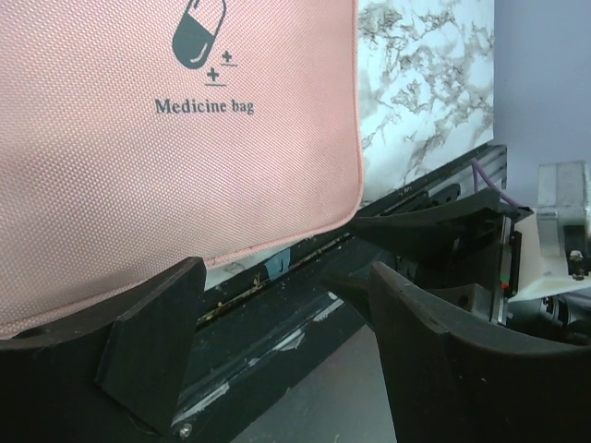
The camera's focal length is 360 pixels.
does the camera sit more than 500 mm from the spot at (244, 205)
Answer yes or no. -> No
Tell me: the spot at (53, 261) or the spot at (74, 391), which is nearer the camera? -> The spot at (74, 391)
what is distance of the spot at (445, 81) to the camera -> About 532 mm
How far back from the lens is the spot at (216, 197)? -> About 186 mm
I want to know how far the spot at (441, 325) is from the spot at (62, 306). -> About 146 mm
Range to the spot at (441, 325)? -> About 82 mm
